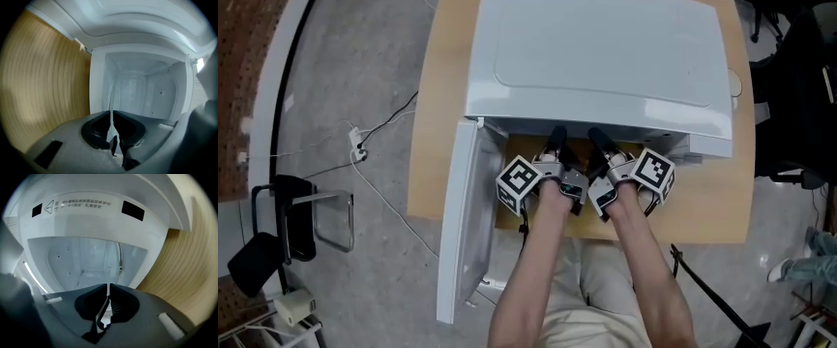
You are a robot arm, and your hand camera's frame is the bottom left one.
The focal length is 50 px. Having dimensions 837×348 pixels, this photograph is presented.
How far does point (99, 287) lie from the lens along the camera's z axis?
0.278 feet

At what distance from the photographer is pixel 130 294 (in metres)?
0.060

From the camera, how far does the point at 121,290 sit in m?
0.072
